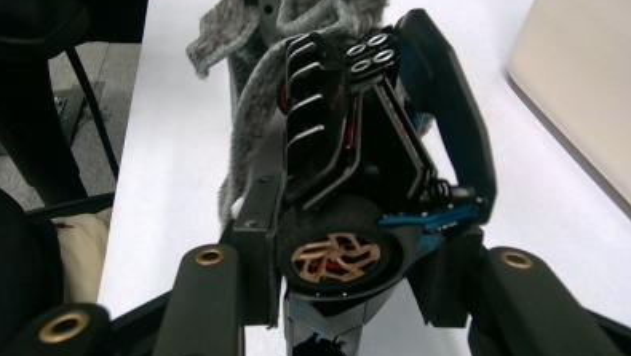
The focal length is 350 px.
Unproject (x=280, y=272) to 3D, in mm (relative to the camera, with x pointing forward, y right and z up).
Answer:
(79, -8, -21)

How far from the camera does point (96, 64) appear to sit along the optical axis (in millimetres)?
1400

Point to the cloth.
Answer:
(288, 31)

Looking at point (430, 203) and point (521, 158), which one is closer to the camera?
point (430, 203)

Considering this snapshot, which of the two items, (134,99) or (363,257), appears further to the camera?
(134,99)

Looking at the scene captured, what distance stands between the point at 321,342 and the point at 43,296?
0.26 m

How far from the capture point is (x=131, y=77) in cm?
135.0

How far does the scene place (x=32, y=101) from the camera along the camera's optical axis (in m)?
0.36

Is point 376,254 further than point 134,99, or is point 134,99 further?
point 134,99

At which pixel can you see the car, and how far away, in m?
[350, 166], 0.075 m

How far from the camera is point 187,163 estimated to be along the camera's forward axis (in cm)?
24.0

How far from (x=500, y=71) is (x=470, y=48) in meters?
0.04

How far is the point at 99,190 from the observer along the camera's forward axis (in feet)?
3.37

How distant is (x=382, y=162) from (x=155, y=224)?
0.584 ft

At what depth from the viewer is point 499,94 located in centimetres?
29.1

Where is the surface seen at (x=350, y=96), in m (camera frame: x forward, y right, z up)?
(0.079, 0.008, 0.018)

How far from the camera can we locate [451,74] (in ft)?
0.24

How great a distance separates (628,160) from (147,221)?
0.30 m

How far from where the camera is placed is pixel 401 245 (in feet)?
0.25
